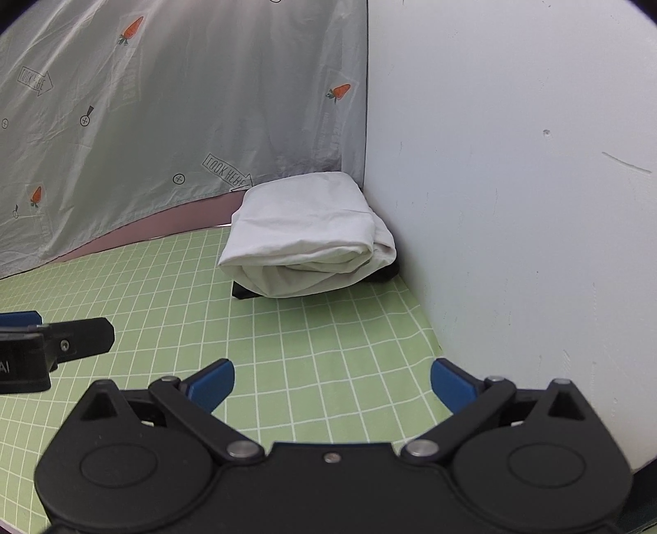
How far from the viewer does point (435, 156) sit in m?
0.321

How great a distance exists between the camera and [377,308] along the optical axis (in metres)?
0.448

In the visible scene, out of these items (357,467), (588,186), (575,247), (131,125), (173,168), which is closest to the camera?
(357,467)

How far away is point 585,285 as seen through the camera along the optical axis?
0.485 feet

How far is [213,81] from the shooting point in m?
0.486

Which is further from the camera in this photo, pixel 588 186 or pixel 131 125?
pixel 131 125

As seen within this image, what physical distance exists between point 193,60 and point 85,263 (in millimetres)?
548

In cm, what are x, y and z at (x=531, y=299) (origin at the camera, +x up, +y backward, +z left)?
(-1.1, -20.5, -15.5)

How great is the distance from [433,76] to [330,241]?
0.238 meters

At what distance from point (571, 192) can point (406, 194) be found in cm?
29.0

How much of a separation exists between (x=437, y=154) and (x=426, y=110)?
0.203ft

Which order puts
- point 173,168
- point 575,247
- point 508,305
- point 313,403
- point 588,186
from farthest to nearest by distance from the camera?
1. point 173,168
2. point 313,403
3. point 508,305
4. point 575,247
5. point 588,186

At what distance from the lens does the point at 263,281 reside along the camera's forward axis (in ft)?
1.277

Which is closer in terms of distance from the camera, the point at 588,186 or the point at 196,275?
the point at 588,186

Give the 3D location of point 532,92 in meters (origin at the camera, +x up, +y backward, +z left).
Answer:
(0.138, -0.152, -0.142)

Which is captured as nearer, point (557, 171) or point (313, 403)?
point (557, 171)

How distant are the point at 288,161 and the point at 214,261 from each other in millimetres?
282

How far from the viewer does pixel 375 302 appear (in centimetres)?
46.0

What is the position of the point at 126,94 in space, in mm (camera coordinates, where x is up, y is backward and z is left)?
(396, -432, 431)

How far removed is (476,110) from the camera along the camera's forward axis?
0.733 ft

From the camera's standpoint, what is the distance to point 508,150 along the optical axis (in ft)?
0.654

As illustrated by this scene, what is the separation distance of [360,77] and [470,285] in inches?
17.36

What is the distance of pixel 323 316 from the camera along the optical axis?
44.2cm
